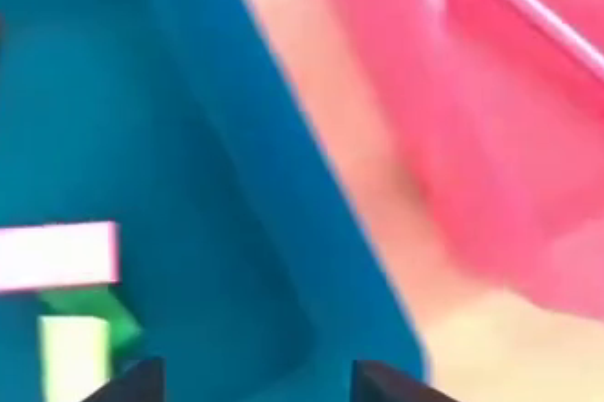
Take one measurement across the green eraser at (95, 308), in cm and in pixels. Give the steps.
Physical span ≈ 3.1 cm
Opposite edges: (65, 289), (139, 337)
Apparent span = √((139 − 65)² + (337 − 289)²) = 88 px
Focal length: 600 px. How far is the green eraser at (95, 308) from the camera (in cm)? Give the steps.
Distance from the camera = focal length × physical span ÷ apparent span = 600 × 3.1 ÷ 88 = 21.1 cm
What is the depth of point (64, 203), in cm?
21.3
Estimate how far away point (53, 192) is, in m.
0.212
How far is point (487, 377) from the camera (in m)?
0.232
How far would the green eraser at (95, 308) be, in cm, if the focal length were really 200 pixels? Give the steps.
Distance from the camera = focal length × physical span ÷ apparent span = 200 × 3.1 ÷ 88 = 7.0 cm
